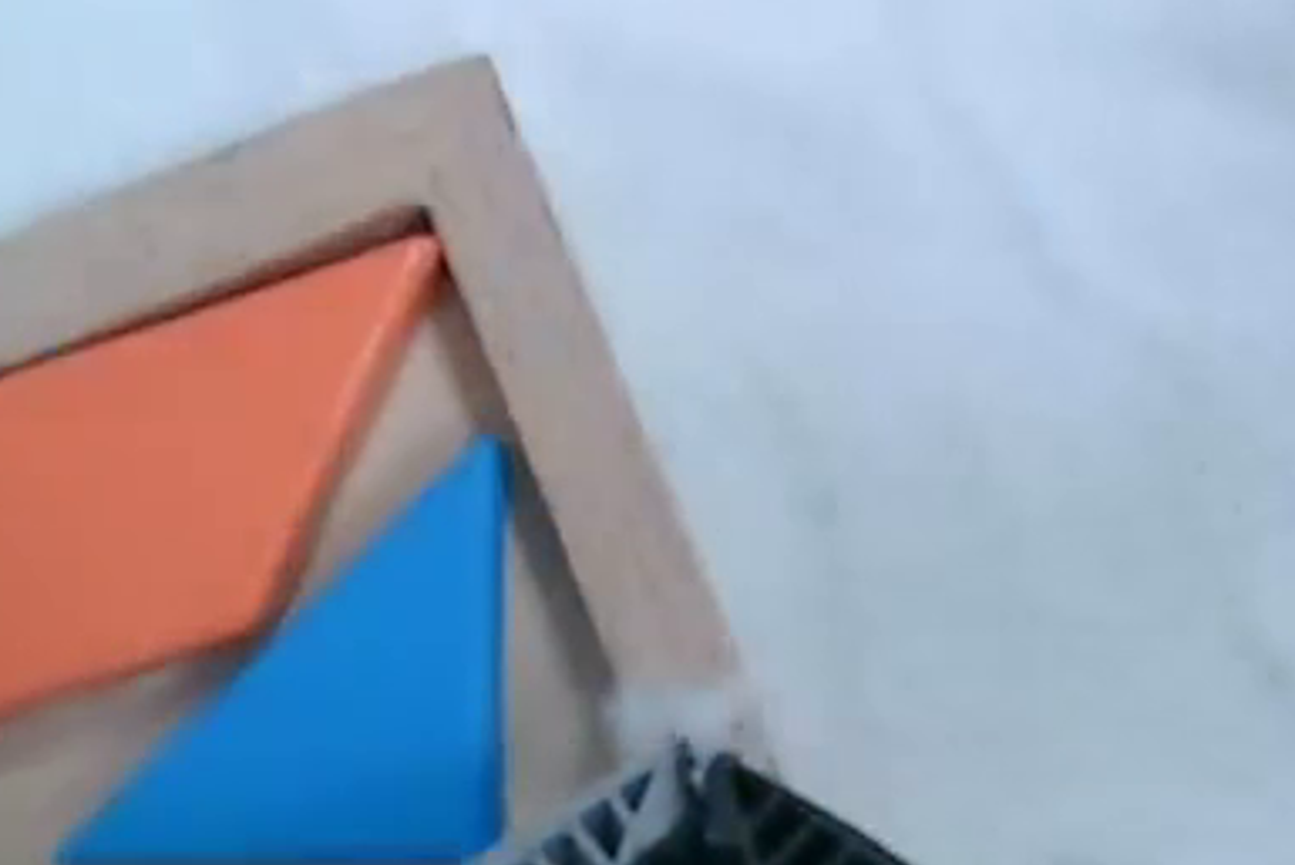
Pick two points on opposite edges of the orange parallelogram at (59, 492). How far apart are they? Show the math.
Real size ≈ 3.0 cm
Edge pixels: (17, 370), (123, 675)
Size in the image = √((123 − 17)² + (675 − 370)²) = 323 px
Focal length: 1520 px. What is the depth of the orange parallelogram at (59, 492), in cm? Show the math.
Distance from the camera = focal length × real size / size in the image = 1520 × 3.0 / 323 = 14.1 cm
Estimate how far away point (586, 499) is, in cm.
14.6
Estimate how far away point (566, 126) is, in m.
0.145
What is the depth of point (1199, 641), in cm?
15.1
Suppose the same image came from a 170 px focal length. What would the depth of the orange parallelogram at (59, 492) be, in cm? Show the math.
Distance from the camera = focal length × real size / size in the image = 170 × 3.0 / 323 = 1.6 cm
